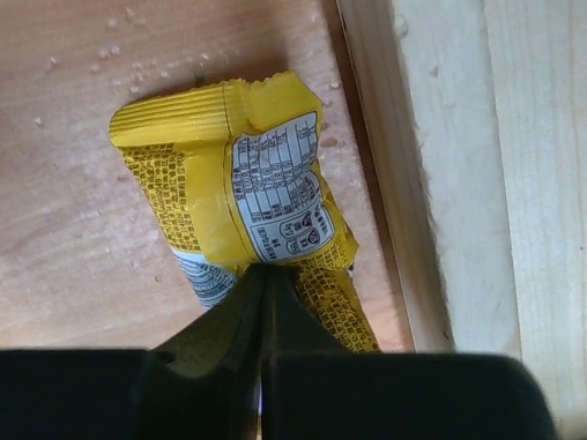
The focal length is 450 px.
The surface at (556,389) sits 179mm from the camera.
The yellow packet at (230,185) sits 119mm from the camera.
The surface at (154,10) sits 122mm from the camera.
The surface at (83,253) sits 149mm from the camera.
